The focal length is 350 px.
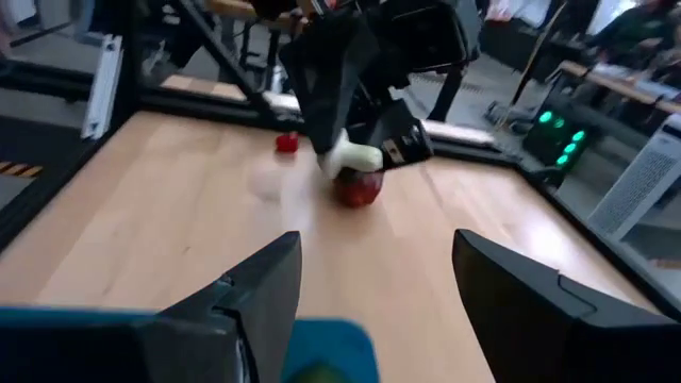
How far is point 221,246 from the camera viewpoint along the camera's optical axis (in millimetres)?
349

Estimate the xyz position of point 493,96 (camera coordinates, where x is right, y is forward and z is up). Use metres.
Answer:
(2.039, 4.560, 1.261)

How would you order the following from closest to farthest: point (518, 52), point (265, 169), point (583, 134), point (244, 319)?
point (244, 319), point (265, 169), point (583, 134), point (518, 52)

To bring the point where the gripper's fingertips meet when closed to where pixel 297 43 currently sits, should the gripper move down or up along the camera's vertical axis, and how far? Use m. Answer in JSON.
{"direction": "up", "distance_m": 0.110}

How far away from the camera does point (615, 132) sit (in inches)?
115.13

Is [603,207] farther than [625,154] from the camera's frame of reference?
No

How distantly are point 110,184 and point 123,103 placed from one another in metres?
0.190

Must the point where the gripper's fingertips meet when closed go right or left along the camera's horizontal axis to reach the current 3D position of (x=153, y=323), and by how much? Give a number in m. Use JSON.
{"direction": "left", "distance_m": 0.031}

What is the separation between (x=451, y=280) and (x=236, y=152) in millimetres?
337

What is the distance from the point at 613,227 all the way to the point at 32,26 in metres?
4.040

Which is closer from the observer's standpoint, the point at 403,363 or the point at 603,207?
the point at 403,363

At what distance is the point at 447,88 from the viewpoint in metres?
2.933

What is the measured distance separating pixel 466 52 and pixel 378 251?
0.778ft

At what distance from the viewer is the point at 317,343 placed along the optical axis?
23.4cm

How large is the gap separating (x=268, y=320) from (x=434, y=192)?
498 millimetres

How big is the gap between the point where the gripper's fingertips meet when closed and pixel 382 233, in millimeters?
323

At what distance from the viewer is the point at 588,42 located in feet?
11.331

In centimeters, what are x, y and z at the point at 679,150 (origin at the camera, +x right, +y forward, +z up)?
(138.4, 139.2, 16.5)

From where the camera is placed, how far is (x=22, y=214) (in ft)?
1.040

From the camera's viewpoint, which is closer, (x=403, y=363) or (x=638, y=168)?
(x=403, y=363)

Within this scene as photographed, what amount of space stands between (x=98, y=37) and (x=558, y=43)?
417.4 cm

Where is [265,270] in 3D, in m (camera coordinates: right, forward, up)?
(-0.017, 0.077, -0.018)

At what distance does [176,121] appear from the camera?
53.2cm

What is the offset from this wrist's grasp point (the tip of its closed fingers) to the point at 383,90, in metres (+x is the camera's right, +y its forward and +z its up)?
(0.022, 0.147, 0.093)

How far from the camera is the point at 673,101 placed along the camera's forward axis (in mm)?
2461

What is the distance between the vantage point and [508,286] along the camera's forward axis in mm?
75

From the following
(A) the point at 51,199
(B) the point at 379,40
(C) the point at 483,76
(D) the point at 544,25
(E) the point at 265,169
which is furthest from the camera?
(C) the point at 483,76
